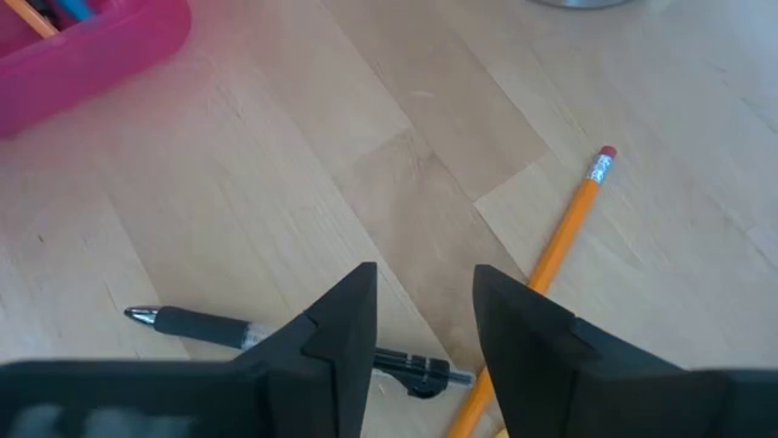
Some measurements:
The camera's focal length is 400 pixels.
(1) If a flashlight at the orange pencil @ (579, 207) were aimed straight at the black pen @ (426, 375), which way across the photo would its beam point, left or right?
A: right
B: left
Solution: B
(2) From the viewpoint of someone standing in front of the camera but facing away from the lens, on which side, right or left, does the black pen @ (426, 375) sit relative to the orange pencil @ (579, 207)?
A: left
B: right
Solution: A
(3) Of the two upright gridlines in a rule-of-thirds overlay, which one, left or right, is closer to the translucent pink plastic supply box @ (61, 68)?
A: left
B: right
Solution: A
(4) Hooking the translucent pink plastic supply box @ (61, 68) and towing it leftward across the picture would take it which way, away from the centre or toward the centre?
A: toward the centre
B: away from the centre
Solution: B
